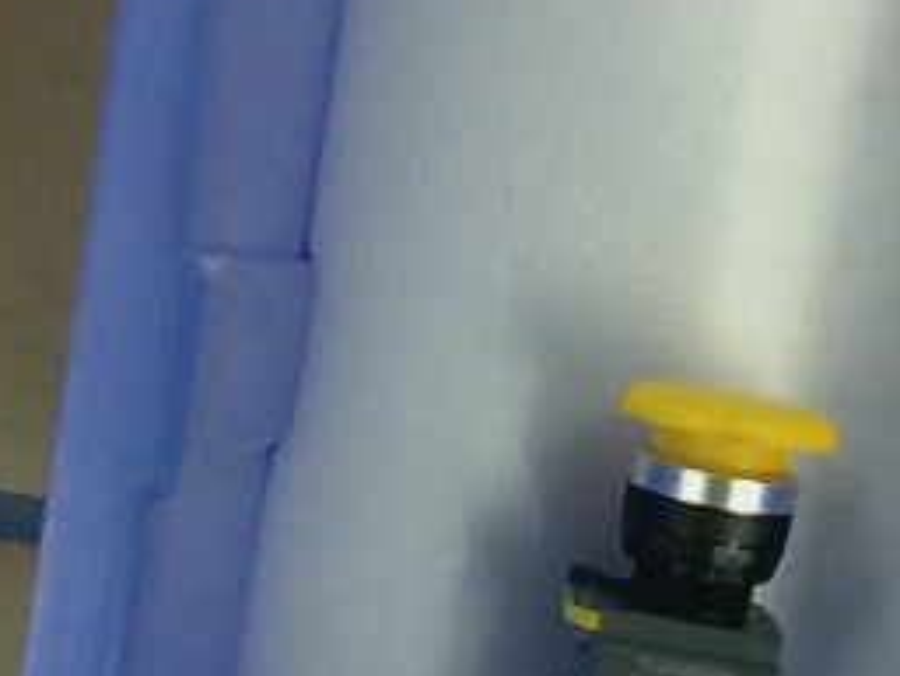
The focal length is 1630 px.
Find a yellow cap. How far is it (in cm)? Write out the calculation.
Position in the image: (709, 429)
Endpoints: (718, 475), (735, 393)
Apparent size = sqrt((735 - 718)**2 + (475 - 393)**2) = 84 px
Physical size ~ 1.5 cm
Distance from the camera = focal length * physical size / apparent size = 1630 * 1.5 / 84 = 29.1 cm
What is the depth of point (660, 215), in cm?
29.7
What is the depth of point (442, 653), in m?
0.31
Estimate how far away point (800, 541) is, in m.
0.30
